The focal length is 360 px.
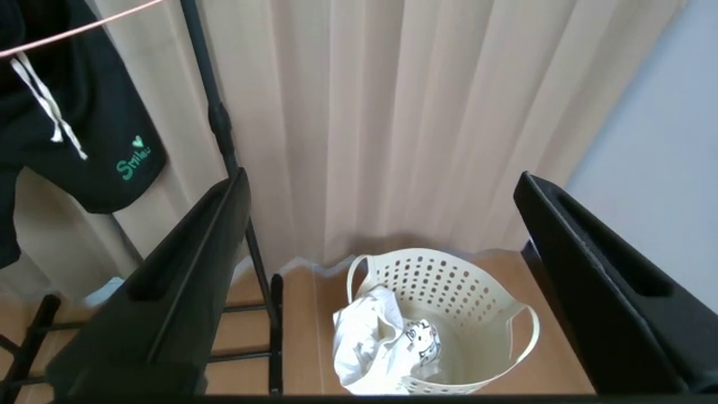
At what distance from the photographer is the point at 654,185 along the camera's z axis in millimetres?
882

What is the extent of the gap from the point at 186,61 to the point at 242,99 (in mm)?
136

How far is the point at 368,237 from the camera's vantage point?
4.060 feet

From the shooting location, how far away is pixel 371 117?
0.905 metres

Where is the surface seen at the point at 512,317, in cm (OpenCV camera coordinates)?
(38.5, 28.3, 89.4)

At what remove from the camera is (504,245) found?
4.410ft

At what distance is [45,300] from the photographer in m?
1.199

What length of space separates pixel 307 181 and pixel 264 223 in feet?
0.635

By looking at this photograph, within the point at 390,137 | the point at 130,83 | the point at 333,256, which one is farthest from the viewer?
the point at 333,256

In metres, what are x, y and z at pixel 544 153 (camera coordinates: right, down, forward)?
(0.550, -0.148, 1.053)

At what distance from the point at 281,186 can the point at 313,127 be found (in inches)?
9.32

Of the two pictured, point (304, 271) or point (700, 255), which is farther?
point (304, 271)

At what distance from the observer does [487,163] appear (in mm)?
1054

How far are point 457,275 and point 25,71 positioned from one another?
3.367ft

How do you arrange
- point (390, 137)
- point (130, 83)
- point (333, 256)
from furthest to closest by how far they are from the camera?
point (333, 256) > point (390, 137) > point (130, 83)

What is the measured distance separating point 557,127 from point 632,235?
0.350 m

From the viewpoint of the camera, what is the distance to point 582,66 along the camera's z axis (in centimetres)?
86.5

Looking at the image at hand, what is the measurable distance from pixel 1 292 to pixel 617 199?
200.2 centimetres

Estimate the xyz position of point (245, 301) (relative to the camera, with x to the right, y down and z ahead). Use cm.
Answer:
(-38.9, 33.8, 124.3)

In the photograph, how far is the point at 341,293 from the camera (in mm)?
1267

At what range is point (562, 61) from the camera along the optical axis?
0.843m

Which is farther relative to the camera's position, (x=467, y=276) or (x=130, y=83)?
(x=467, y=276)
